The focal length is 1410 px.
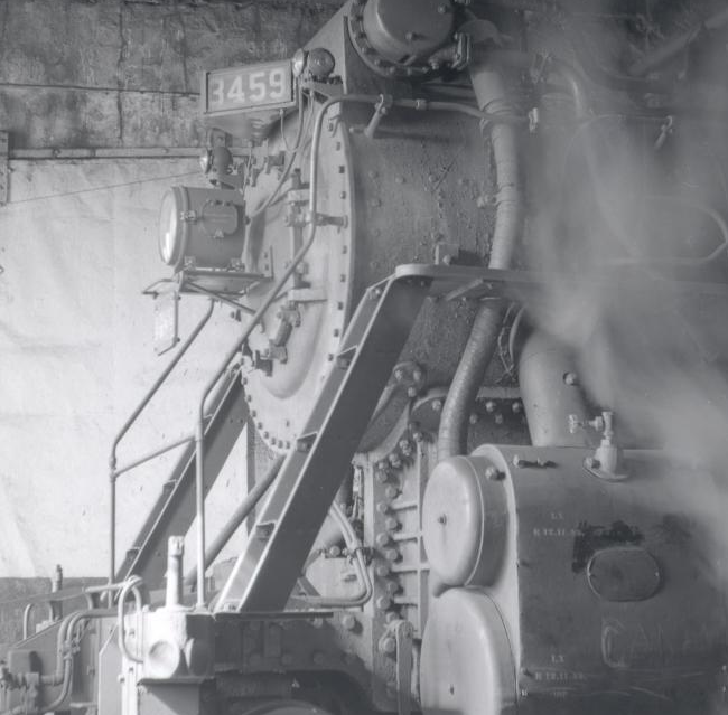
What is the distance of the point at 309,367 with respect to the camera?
5521 mm

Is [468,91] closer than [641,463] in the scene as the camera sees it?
No

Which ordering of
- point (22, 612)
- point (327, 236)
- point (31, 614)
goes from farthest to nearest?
point (22, 612), point (31, 614), point (327, 236)

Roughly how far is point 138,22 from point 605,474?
19.5 feet

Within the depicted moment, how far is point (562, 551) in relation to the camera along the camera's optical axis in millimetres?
4373

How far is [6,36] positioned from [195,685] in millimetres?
5676

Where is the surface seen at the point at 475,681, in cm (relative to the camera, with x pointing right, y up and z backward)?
(34, -100, -442)

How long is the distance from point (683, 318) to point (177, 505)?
283cm

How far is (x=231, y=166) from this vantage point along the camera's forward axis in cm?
637

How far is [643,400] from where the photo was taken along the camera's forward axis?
16.7ft

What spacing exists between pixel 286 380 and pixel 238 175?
48.2 inches

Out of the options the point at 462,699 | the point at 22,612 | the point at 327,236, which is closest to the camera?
the point at 462,699

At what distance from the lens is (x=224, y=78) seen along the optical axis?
6031 mm

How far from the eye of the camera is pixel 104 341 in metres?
9.15

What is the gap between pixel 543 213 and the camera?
206 inches

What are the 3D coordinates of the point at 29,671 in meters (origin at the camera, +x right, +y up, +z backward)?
(-1.43, -1.35, -6.16)

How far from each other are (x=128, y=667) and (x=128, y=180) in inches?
191

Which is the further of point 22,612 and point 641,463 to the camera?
point 22,612

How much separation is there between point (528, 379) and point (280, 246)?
126 centimetres

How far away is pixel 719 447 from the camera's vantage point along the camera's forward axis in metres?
5.08

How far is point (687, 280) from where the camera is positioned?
5144 mm

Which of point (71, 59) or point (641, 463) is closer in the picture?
point (641, 463)

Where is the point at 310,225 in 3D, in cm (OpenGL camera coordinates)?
(-20, 50, -536)
